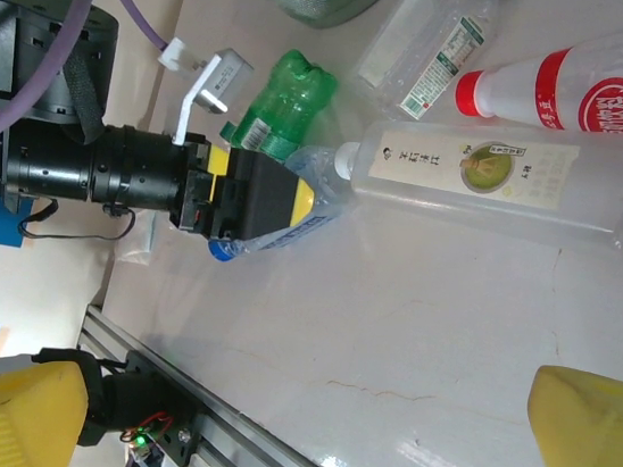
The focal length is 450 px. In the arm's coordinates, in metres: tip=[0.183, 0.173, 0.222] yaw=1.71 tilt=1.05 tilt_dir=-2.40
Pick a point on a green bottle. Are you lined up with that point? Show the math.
Green bottle: at (274, 126)
Going straight down, the gripper lands at: (586, 382)
Offset right in the picture ≈ -0.211 m
Offset up in the picture ≈ 0.228 m
Picture right, in the arm's axes = (cos(yaw), sin(yaw)) = (cos(1.71), sin(1.71)) = (-0.139, 0.990)
Picture up, in the arm's axes = (-sin(yaw), cos(yaw)) = (-0.990, -0.139)
Move = offset right * picture right + offset up * picture up = -0.211 * (-0.139, 0.990) + 0.228 * (-0.990, -0.139) = (-0.196, -0.241) m
New position = tip + move = (0.183, 0.173) + (-0.196, -0.241) = (-0.013, -0.068) m
Distance to move = sqrt((-0.196)^2 + (-0.241)^2) = 0.311 m
Lined up (within 0.02 m)? 0.311 >= 0.02, so no
